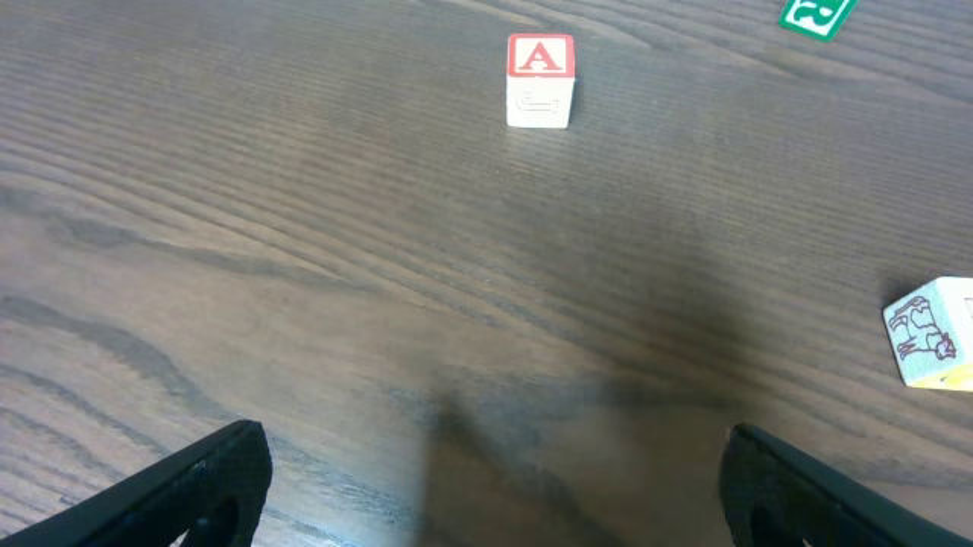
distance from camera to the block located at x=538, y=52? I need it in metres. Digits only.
0.222
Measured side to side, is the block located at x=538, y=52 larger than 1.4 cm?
yes
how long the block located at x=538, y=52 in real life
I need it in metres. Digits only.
0.041
